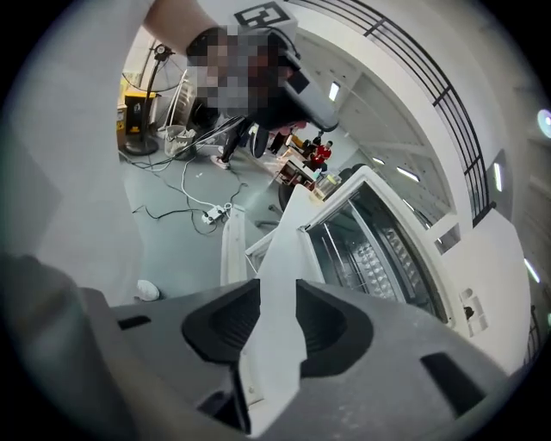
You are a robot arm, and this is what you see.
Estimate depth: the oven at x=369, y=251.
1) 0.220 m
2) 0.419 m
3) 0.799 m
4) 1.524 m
2

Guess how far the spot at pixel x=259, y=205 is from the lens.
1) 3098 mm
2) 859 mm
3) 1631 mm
3

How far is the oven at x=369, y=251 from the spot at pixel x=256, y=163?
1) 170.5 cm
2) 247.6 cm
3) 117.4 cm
2

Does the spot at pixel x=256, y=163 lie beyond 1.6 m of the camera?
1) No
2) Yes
2

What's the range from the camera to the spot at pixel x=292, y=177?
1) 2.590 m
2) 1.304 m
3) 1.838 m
1

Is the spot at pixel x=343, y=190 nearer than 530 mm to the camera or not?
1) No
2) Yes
2

